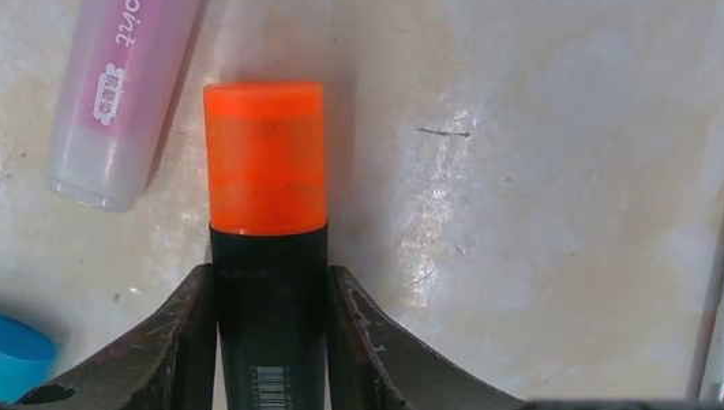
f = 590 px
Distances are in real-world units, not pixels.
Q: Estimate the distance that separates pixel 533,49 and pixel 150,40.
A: approximately 8.5 centimeters
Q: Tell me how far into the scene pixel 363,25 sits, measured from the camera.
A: approximately 13.4 centimeters
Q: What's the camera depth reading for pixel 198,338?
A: approximately 9.3 centimeters
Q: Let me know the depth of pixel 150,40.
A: approximately 11.9 centimeters
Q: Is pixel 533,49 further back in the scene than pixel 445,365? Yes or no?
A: yes
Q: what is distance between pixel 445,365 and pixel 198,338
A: approximately 3.9 centimeters
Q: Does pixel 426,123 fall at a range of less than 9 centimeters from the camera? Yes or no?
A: no
